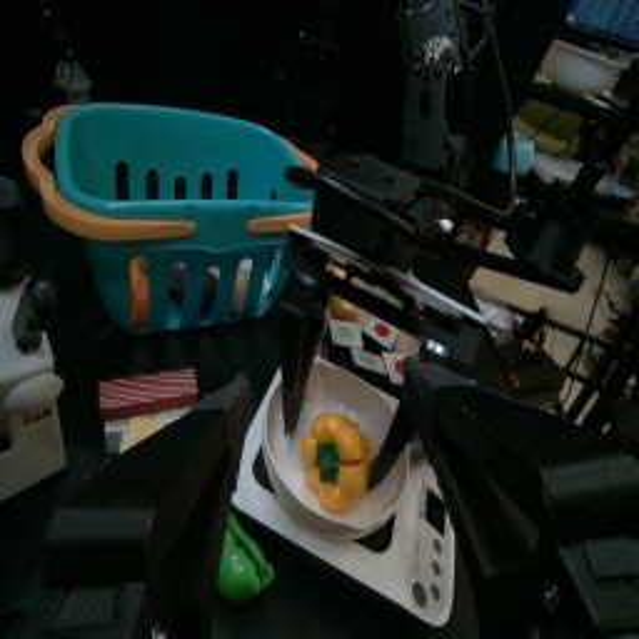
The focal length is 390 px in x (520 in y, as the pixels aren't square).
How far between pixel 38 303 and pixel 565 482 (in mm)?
196

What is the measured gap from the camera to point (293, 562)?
25.7 centimetres

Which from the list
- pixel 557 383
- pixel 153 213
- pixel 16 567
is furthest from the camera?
pixel 557 383

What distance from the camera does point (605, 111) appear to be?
93.3 centimetres

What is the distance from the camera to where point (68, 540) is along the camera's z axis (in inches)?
2.71

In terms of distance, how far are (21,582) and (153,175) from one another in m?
0.296

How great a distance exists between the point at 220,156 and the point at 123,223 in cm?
18.8

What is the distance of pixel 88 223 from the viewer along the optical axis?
259mm

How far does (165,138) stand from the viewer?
39.9cm

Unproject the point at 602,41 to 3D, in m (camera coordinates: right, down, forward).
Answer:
(0.654, -0.490, 0.900)

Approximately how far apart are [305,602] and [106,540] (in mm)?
206

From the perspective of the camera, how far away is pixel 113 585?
0.225ft

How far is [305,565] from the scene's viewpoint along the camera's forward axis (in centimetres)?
25.8

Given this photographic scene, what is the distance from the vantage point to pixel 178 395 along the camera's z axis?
0.293 metres

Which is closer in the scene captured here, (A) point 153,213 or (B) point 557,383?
(A) point 153,213

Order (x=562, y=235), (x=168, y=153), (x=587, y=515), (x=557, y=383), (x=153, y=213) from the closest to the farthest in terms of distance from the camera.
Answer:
(x=587, y=515) < (x=153, y=213) < (x=168, y=153) < (x=562, y=235) < (x=557, y=383)

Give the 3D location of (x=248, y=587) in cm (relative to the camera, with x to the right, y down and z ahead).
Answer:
(-4.2, 11.7, 22.8)

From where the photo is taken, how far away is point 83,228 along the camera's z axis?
260 mm

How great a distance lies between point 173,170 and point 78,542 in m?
0.393

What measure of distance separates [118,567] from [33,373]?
0.173 m

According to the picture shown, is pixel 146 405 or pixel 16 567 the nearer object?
pixel 16 567

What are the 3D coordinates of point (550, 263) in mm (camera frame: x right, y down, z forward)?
(406, -79, 686)

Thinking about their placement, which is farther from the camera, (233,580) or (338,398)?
(338,398)
